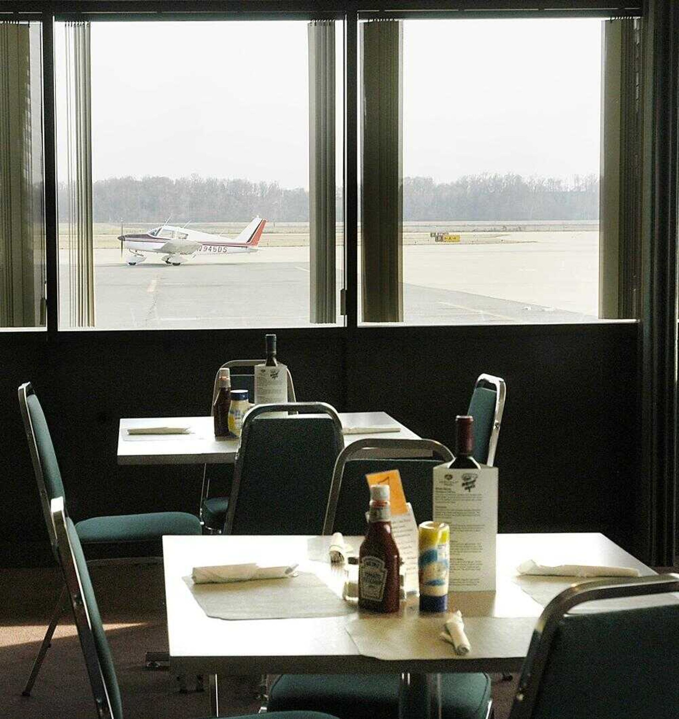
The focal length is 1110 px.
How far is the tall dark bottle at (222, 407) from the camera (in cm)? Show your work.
Endpoints: (223, 368), (220, 438)
Actual size ≈ 26.2 cm
Size in pixels = sqrt((223 - 220)^2 + (438 - 368)^2) = 70 px
Depth = focal length * actual size / size in pixels = 1110 * 26.2 / 70 = 415.5 cm
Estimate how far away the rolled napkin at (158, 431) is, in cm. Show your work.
Endpoints: (126, 431), (190, 430)
Actual size ≈ 23.8 cm
Size in pixels = sqrt((190 - 126)^2 + (431 - 430)^2) = 64 px
Depth = focal length * actual size / size in pixels = 1110 * 23.8 / 64 = 412.8 cm
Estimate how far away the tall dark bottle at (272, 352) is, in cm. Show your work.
Endpoints: (271, 333), (271, 366)
Actual size ≈ 11.7 cm
Size in pixels = 366 - 333 = 33 px
Depth = focal length * actual size / size in pixels = 1110 * 11.7 / 33 = 393.5 cm
